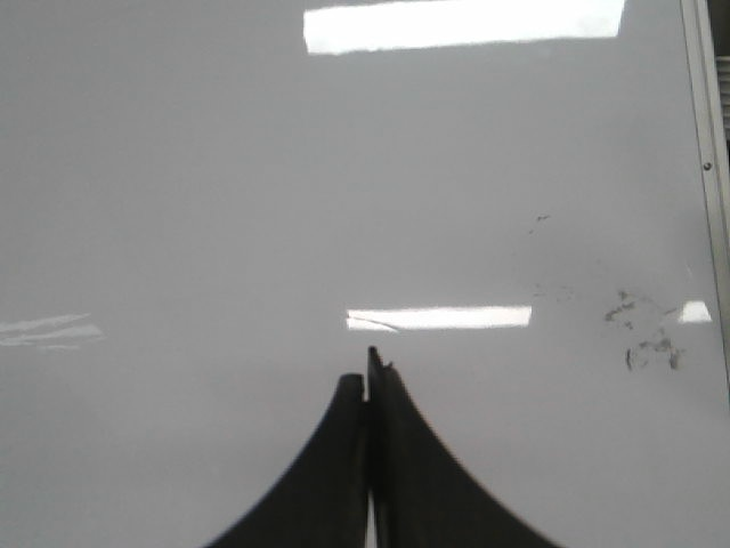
From the camera, how far is the whiteboard near x=228, y=172?
I'd estimate 424 millimeters.
Estimate how far from the lens pixel x=323, y=199 is.
The depth is 418 millimeters.
If I drew a straight line from pixel x=315, y=140 to the whiteboard near x=228, y=172, how long would it be?
approx 70 millimeters
In this picture, how far from the camera is pixel x=315, y=140?
Estimated at 424 millimeters.
Let me know the depth of pixel x=130, y=139.
Its depth is about 431 millimeters.
Roughly how far is pixel x=318, y=404 from pixel x=144, y=444 in the actual scene?
Estimated: 130 millimeters.
How far from pixel x=530, y=445 is pixel x=130, y=139?
372 millimeters
